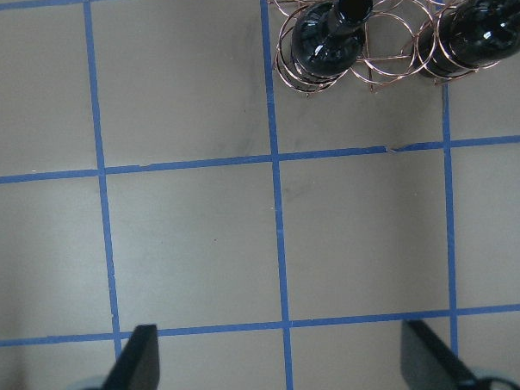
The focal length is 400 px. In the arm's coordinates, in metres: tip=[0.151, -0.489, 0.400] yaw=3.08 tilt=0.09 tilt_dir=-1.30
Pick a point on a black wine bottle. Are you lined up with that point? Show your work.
Black wine bottle: at (328, 39)
Going straight down, the gripper lands at: (264, 221)
Offset right in the image ~ 0.057 m
Offset up in the image ~ 0.186 m
Image right, in the arm's axes = (cos(yaw), sin(yaw)) = (cos(3.08), sin(3.08)) = (-0.998, 0.062)
Image up, in the arm's axes = (-sin(yaw), cos(yaw)) = (-0.062, -0.998)
Move = offset right * image right + offset up * image up = 0.057 * (-0.998, 0.062) + 0.186 * (-0.062, -0.998) = (-0.068, -0.182) m
Target = tip + move = (0.151, -0.489) + (-0.068, -0.182) = (0.083, -0.671) m
Length of the move = sqrt((-0.068)**2 + (-0.182)**2) = 0.194 m
Lined up (within 0.02 m)? 0.194 >= 0.02, so no
